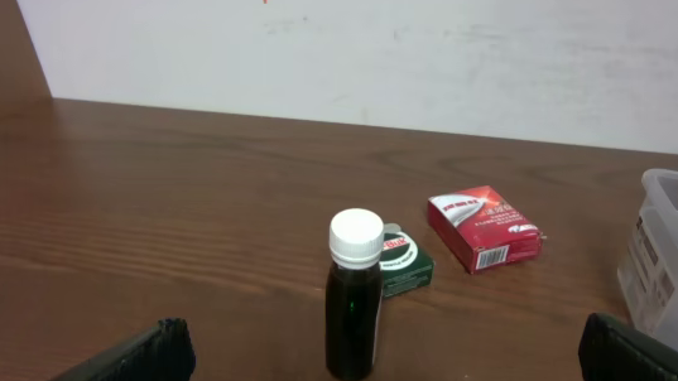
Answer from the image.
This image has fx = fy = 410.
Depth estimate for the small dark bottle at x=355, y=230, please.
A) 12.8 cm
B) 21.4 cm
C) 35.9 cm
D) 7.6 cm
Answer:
B
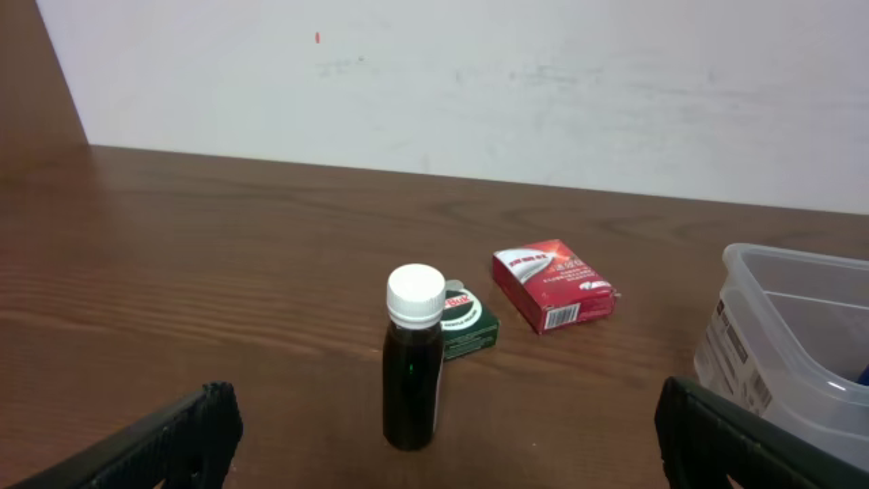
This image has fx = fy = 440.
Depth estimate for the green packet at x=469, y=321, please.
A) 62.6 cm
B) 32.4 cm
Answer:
B
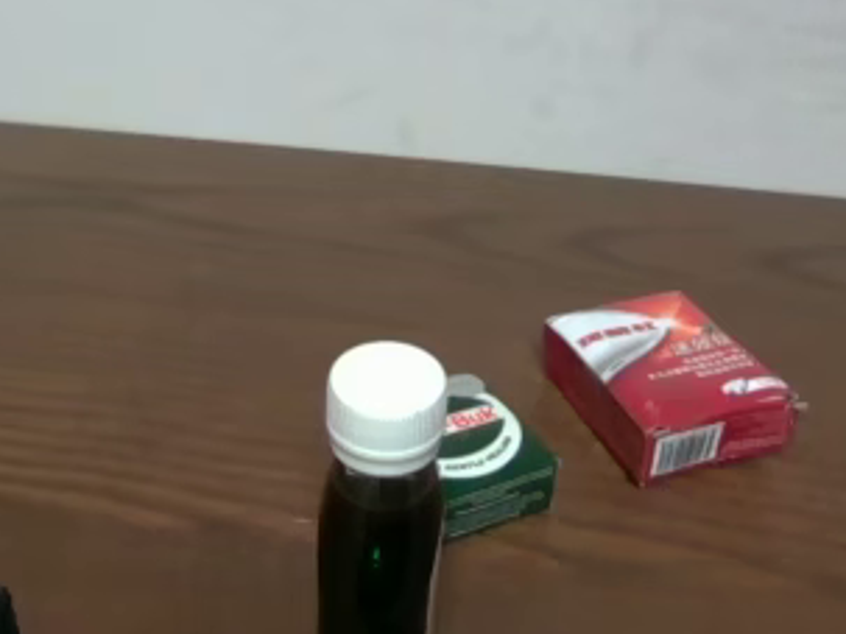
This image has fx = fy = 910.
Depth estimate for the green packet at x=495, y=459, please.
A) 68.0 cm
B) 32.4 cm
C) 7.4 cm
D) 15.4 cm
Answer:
B
